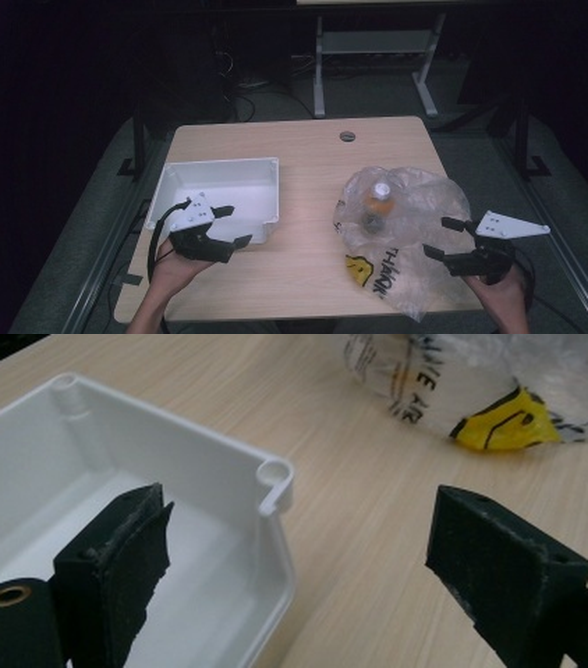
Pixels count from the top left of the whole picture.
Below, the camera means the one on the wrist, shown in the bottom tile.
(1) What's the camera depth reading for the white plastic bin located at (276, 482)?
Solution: ~19.3 cm
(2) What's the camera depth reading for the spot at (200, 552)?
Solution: ~25.6 cm
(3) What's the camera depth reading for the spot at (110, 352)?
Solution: ~42.2 cm
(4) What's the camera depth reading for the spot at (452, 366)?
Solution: ~26.2 cm
